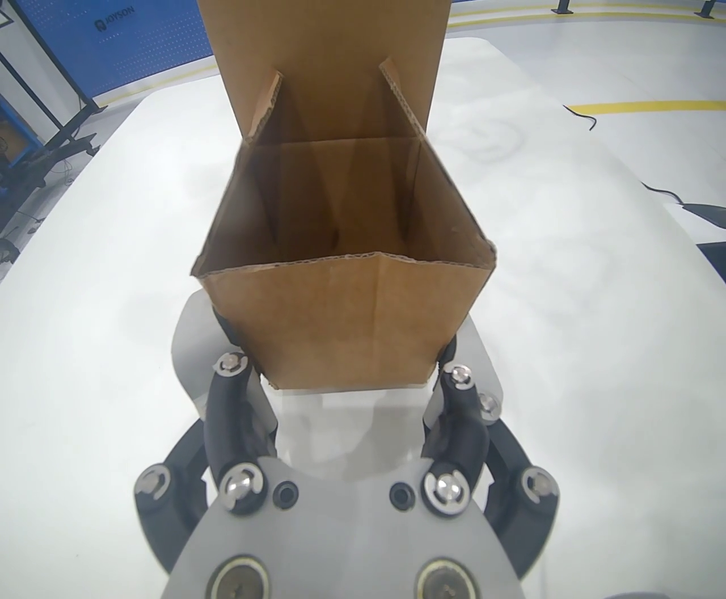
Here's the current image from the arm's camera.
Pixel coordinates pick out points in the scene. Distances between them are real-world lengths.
(1) how far between the spot at pixel <149, 181> and the spot at pixel <595, 35>
Reply in plain English.
Solution: 320.8 centimeters or so.
(2) how far between the spot at pixel <528, 19> and the spot at pixel <189, 225>
Reply in plain English.
Solution: 339.6 centimeters or so.
(3) how far between the spot at pixel <440, 468> and the spot at pixel <491, 129>
Reply in plain English.
Solution: 32.6 centimeters or so.
(4) Of the spot at pixel <528, 19> and the spot at pixel <149, 181>, which one is farther from the camera? Reply in plain English.
Solution: The spot at pixel <528, 19> is deeper.
(5) Depth reading at the spot at pixel <491, 129>? Reply in plain English.
Solution: Around 26.8 centimeters.
(6) What's the depth to the spot at pixel <189, 225>? Reply in plain English.
Solution: Somewhere near 24.4 centimeters.
